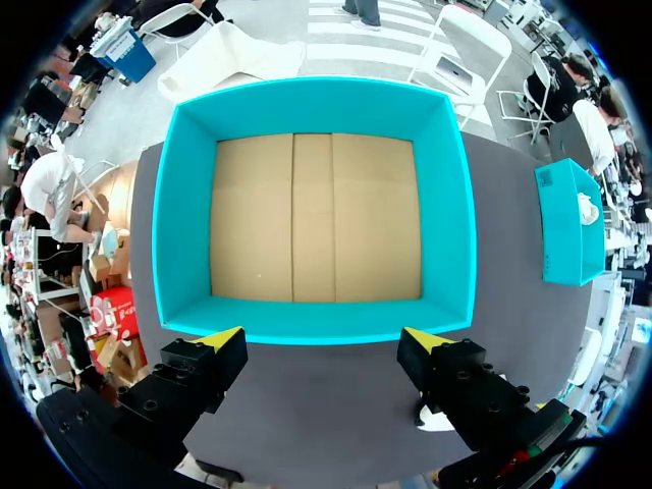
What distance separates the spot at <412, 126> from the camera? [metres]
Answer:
0.286 m
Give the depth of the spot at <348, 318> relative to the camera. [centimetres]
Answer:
25.5 cm
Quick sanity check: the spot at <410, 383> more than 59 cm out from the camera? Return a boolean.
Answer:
False
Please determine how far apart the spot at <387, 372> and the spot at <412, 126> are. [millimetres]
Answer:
428 mm
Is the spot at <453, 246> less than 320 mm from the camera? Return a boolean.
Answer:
True
